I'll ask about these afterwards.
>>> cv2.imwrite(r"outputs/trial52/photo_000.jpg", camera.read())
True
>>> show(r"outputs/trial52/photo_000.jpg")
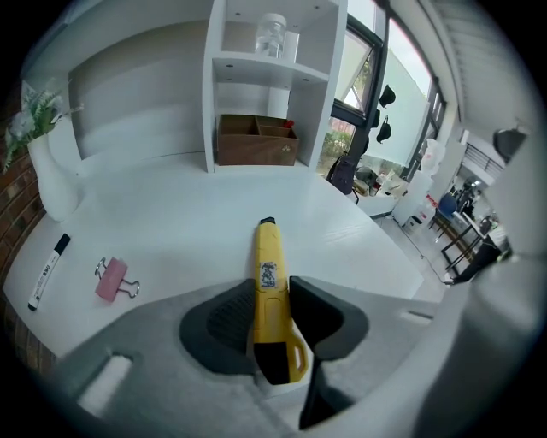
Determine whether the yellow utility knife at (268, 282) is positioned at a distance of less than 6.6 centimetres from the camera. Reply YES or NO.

NO

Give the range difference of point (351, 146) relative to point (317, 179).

Roughly 77.5 centimetres.

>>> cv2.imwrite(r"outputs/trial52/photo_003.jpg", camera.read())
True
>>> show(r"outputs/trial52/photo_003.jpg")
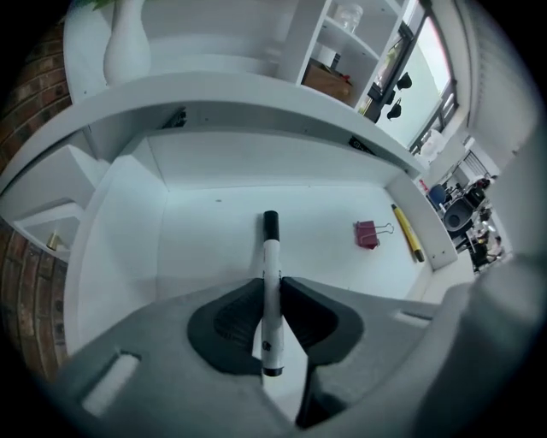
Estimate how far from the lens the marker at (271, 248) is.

Looks like 12.6 centimetres.

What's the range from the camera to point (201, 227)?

12.8 centimetres or so.

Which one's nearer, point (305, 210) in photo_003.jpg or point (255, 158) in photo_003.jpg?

Pretty sure it's point (255, 158) in photo_003.jpg.

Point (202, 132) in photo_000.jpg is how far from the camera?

37.9 centimetres.

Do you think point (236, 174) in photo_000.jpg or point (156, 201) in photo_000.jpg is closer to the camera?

Point (156, 201) in photo_000.jpg is nearer.

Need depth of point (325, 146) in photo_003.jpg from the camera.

Looks like 15.7 centimetres.

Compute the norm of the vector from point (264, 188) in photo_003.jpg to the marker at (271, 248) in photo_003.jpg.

Around 9.1 centimetres.

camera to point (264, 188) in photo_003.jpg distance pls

Roughly 18.1 centimetres from the viewpoint.

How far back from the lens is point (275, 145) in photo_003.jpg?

The camera is 13.9 centimetres from point (275, 145) in photo_003.jpg.

